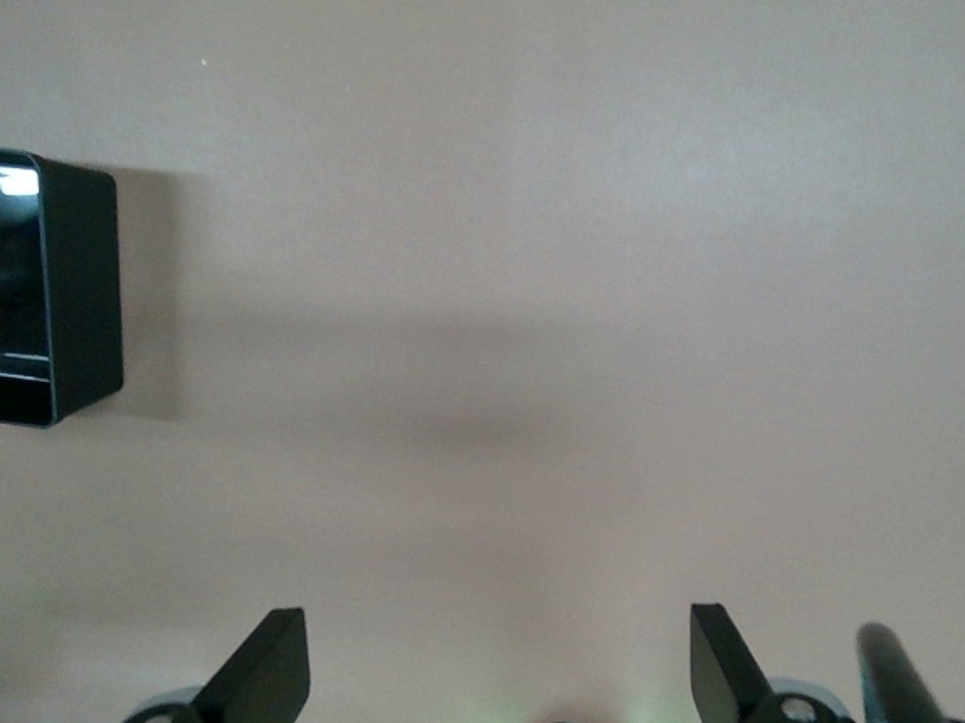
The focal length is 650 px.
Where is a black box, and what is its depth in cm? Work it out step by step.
Pixel: (61, 342)
Opposite edges: (61, 163), (61, 417)
Size in the image = 417 - 163 = 254 px
Actual size ~ 22.6 cm
Depth = focal length * actual size / size in the image = 650 * 22.6 / 254 = 57.8 cm
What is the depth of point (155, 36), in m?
0.60
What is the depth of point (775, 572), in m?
0.67
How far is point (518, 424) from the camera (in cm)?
65.9
